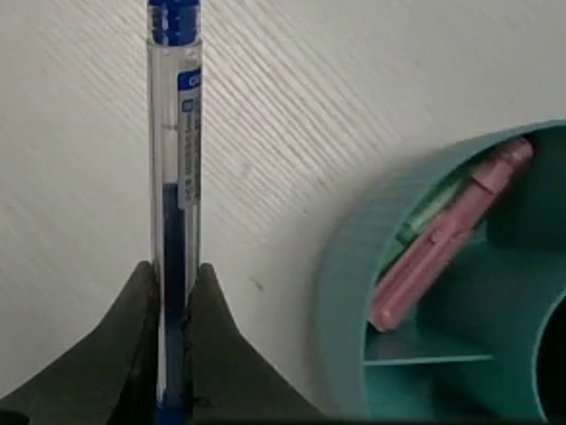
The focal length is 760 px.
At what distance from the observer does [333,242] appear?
0.327 metres

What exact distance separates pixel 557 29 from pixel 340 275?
16.3 cm

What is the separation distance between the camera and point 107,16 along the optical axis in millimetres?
314

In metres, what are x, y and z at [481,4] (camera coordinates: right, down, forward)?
(0.088, -0.093, 0.345)

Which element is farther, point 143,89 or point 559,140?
point 143,89

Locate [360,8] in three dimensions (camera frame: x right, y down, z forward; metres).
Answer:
(0.033, -0.089, 0.334)

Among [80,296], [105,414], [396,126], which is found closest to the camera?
[105,414]

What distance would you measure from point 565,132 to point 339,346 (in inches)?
4.05

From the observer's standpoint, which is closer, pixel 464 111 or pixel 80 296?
pixel 80 296

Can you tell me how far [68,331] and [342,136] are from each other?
14.4cm

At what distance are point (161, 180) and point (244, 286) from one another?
7.85 inches

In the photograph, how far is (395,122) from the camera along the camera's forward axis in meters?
0.338

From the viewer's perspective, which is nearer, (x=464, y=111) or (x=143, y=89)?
(x=143, y=89)

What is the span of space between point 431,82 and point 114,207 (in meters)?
0.149

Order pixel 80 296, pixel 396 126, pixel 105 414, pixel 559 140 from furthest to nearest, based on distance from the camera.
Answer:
1. pixel 396 126
2. pixel 80 296
3. pixel 559 140
4. pixel 105 414

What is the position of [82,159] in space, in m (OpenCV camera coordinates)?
(-0.085, -0.022, 0.313)

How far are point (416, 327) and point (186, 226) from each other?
17.4cm

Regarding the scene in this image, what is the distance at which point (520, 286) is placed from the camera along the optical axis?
9.75 inches

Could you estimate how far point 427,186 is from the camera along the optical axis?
24.3 centimetres

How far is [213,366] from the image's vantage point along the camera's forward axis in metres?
0.095

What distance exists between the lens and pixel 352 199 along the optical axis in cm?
33.4

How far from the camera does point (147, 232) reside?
318 millimetres

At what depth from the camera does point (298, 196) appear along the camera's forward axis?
0.330 meters
